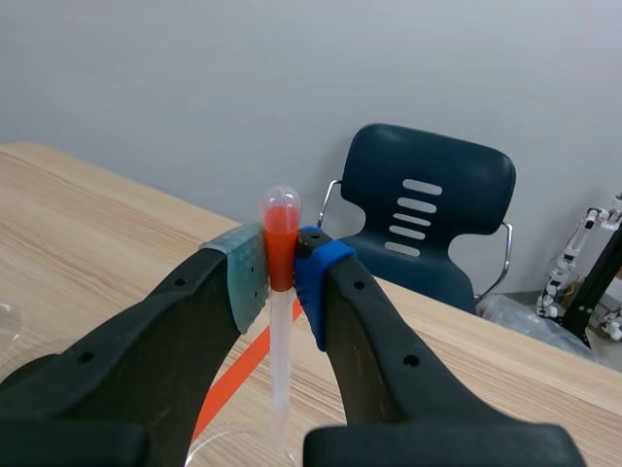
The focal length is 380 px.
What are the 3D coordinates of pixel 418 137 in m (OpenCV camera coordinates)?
(0.273, -0.253, 1.021)

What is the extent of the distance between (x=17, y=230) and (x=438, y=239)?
3.264 feet

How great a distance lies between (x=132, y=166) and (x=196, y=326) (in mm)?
1084

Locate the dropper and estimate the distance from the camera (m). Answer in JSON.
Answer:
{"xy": [279, 355], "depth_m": 0.131}

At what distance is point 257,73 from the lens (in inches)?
38.09

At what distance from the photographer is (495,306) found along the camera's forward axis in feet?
5.01

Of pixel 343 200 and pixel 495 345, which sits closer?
pixel 495 345

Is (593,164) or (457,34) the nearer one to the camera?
(457,34)

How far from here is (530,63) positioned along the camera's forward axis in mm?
1097

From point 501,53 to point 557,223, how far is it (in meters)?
0.78

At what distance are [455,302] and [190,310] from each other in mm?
1052

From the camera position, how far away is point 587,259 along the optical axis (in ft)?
5.17

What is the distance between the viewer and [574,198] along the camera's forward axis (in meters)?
1.43

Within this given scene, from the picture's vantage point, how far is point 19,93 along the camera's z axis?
882 millimetres

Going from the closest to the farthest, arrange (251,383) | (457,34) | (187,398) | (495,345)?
(187,398) → (251,383) → (495,345) → (457,34)

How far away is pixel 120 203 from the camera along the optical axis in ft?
1.93

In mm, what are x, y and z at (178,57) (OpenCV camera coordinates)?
(-334, -419, 909)

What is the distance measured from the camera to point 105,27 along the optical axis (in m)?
0.84
